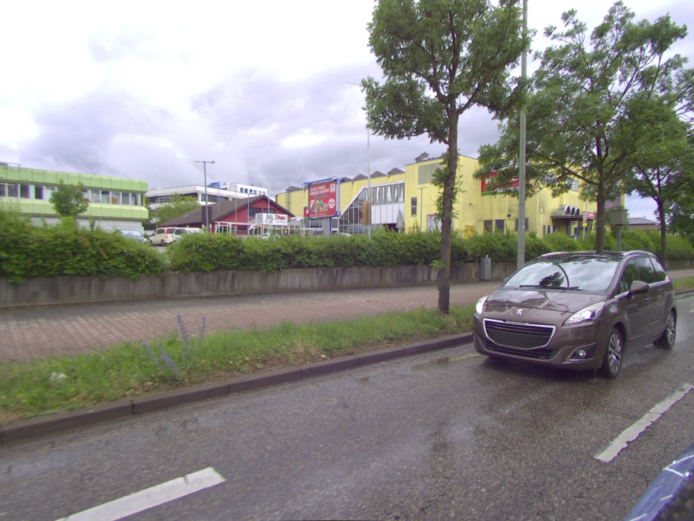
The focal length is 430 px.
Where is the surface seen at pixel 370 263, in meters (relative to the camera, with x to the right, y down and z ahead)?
(0.85, 0.11, 15.59)

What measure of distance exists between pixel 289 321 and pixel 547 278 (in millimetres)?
4826

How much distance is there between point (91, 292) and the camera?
381 inches

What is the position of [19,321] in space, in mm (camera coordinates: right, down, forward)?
(-5687, 1023, 7296)

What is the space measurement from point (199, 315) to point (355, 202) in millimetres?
54405

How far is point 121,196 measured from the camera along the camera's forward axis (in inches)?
2021

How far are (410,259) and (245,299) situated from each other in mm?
7882

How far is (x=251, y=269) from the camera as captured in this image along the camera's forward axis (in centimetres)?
1242

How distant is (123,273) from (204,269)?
6.62ft

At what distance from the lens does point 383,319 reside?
314 inches

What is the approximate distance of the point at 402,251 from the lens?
1640 cm

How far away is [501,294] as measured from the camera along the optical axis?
20.8ft

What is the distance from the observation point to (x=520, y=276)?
7157mm

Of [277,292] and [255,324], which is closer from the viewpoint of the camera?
[255,324]

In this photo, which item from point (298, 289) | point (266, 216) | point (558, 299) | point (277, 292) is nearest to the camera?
point (558, 299)

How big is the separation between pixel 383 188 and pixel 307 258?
44.6 metres

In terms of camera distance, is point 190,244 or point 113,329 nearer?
point 113,329

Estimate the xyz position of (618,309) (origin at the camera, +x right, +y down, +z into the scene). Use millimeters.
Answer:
(3402, 592, 5529)

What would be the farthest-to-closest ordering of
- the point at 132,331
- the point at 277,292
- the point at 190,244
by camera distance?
the point at 277,292
the point at 190,244
the point at 132,331

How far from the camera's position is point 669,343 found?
728cm

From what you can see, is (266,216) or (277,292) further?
(266,216)

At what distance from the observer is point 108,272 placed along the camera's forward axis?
32.4 feet

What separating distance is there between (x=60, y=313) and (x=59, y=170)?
158ft
